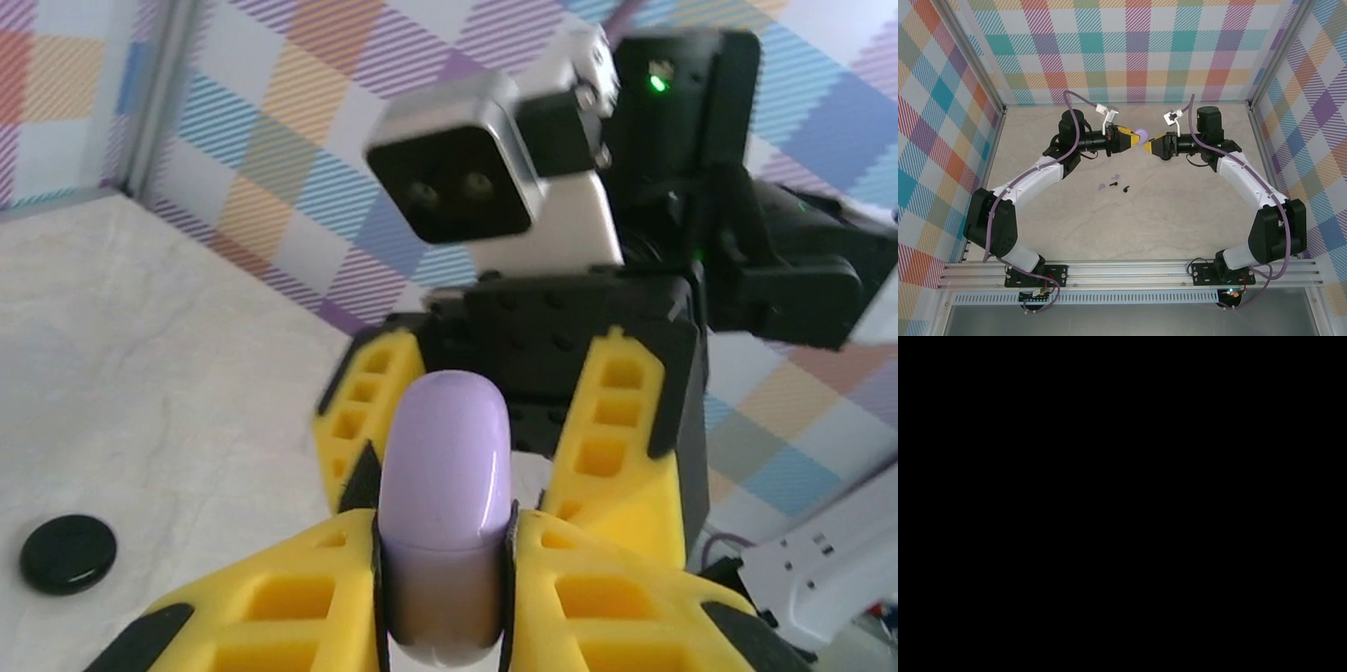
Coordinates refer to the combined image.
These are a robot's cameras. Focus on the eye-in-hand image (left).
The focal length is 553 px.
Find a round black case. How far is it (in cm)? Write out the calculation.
Pixel: (69, 551)
Opposite edges: (55, 517), (79, 590)
Size in the image = sqrt((79 - 55)^2 + (590 - 517)^2) = 77 px
Real size ≈ 4.7 cm
Distance = focal length * real size / size in the image = 553 * 4.7 / 77 = 33.8 cm
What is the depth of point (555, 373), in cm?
18.8
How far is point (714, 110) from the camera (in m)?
0.21
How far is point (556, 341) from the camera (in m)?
0.18
